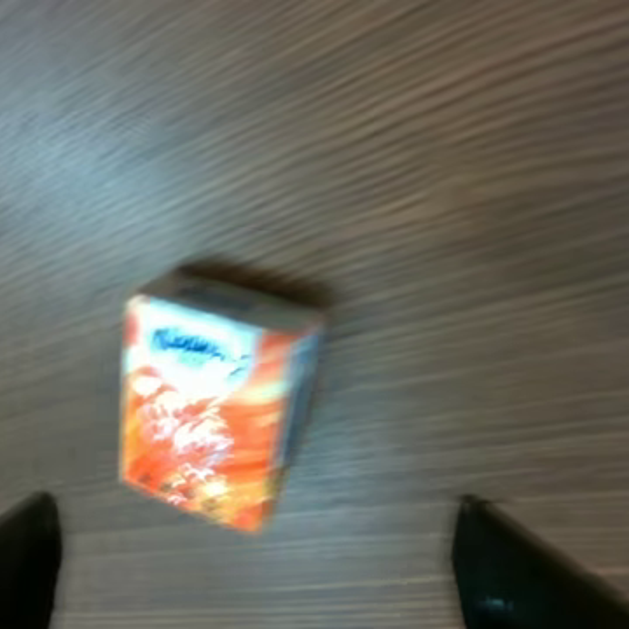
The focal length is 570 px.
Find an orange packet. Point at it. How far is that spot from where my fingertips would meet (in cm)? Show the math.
Where the fingertips would meet: pixel (255, 521), depth ≈ 9.5 cm
Orange packet: pixel (221, 343), depth ≈ 15.8 cm
Ahead = object depth - fingertip depth = 15.8 - 9.5 = 6.3 cm
Right of the fingertips ≈ -1.0 cm
Down from the fingertips ≈ -2.6 cm
Total distance = √(ahead² + right² + down²) = √(6.3² + (-1.0)² + (-2.6)²) = 6.9 cm
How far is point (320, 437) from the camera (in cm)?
19.3
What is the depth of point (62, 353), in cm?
21.9
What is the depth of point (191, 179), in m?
0.17
